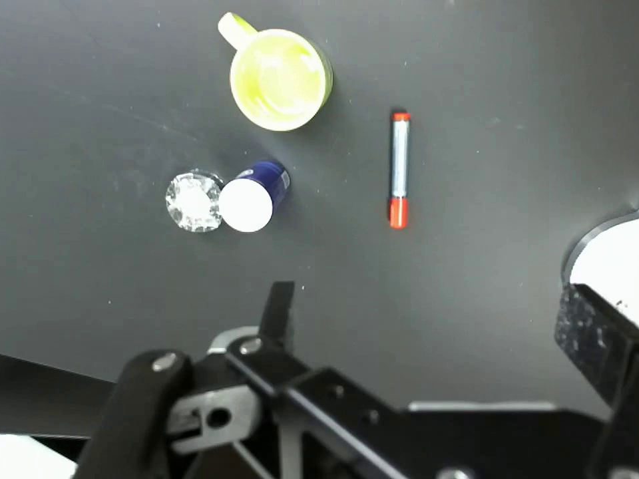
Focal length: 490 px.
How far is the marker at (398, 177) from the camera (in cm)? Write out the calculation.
Actual size ≈ 13.0 cm
Endpoints: (398, 228), (400, 112)
Size in pixels = sqrt((400 - 398)^2 + (228 - 112)^2) = 116 px
Depth = focal length * actual size / size in pixels = 490 * 13.0 / 116 = 54.9 cm
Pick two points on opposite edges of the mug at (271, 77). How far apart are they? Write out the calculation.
Actual size ≈ 9.1 cm
Endpoints: (231, 65), (328, 95)
Size in pixels = sqrt((328 - 231)^2 + (95 - 65)^2) = 102 px
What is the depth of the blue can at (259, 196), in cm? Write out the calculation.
Actual size ≈ 4.9 cm
Endpoints: (232, 180), (276, 207)
Size in pixels = sqrt((276 - 232)^2 + (207 - 180)^2) = 52 px
Depth = focal length * actual size / size in pixels = 490 * 4.9 / 52 = 46.2 cm
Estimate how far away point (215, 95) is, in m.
0.540
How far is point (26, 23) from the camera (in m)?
0.527
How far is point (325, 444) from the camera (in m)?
0.087
